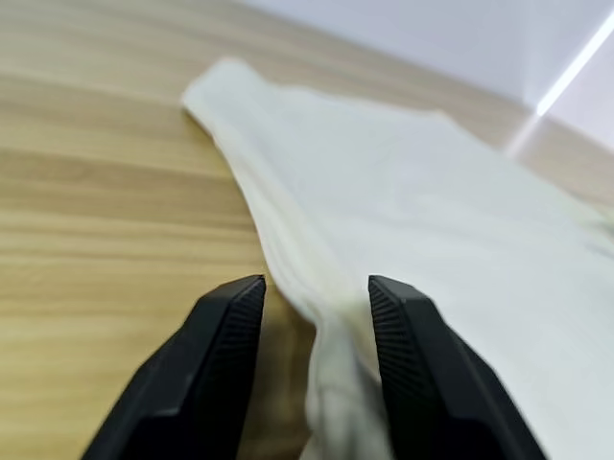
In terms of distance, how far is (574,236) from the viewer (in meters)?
0.237

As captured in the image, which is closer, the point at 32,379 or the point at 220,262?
the point at 32,379

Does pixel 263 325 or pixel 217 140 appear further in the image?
pixel 217 140

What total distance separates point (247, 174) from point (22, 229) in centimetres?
9.3

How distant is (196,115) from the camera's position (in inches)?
6.88

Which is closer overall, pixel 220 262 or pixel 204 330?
pixel 204 330

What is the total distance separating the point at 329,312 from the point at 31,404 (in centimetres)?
8.8

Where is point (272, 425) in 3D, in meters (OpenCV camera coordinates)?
(-0.011, 0.050, 0.083)

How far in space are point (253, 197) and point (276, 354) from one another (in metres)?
0.080

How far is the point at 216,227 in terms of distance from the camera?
12.9 cm

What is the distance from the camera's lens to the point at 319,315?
9.6 cm

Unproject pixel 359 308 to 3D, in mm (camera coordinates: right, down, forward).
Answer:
(17, 22, 105)

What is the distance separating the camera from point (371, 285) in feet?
0.282

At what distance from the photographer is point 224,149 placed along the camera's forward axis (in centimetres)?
16.1

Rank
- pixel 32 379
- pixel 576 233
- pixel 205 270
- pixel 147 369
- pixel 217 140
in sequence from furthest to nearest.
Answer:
pixel 576 233, pixel 217 140, pixel 205 270, pixel 32 379, pixel 147 369

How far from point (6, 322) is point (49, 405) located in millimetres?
31

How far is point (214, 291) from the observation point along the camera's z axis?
0.253ft

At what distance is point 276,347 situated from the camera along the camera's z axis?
3.76 inches

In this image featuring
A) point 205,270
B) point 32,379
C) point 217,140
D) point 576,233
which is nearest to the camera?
point 32,379

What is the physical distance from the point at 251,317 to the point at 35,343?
6.7 cm

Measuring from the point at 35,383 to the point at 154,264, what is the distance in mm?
48

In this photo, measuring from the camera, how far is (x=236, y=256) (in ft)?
0.399

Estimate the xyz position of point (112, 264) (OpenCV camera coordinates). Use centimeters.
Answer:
(-7.4, 0.6, 10.9)
